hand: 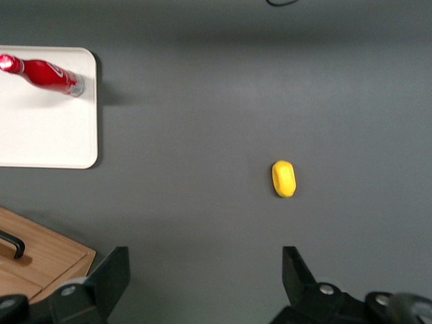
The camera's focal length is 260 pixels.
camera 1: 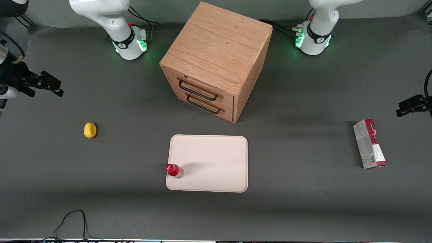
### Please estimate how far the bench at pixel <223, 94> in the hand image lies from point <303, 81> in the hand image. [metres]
about 0.184 m

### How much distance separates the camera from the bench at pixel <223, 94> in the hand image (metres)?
about 0.584 m

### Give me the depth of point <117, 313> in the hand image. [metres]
about 0.633 m

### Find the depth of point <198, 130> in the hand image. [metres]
about 0.592 m

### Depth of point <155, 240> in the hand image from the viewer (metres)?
about 0.616 m

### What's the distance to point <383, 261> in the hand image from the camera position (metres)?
about 0.623 m

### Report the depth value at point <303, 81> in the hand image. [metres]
about 0.582 m

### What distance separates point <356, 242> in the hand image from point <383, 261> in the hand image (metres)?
about 0.085 m

